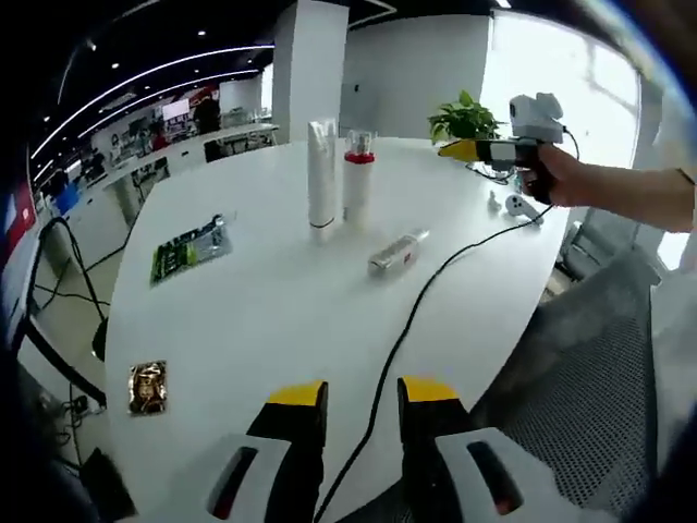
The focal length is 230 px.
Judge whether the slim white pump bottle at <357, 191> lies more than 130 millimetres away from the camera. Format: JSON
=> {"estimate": true}
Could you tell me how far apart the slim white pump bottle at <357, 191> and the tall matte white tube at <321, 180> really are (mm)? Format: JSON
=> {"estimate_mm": 69}
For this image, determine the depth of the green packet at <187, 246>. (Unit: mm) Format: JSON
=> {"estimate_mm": 320}
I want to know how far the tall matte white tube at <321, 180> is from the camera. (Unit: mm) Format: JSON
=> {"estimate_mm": 279}
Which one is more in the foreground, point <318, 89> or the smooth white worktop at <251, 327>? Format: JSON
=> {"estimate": "smooth white worktop at <251, 327>"}
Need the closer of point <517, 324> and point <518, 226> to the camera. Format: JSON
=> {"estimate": "point <517, 324>"}
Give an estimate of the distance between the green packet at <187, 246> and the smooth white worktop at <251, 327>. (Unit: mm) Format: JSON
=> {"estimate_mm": 232}
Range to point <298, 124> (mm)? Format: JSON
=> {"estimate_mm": 2250}
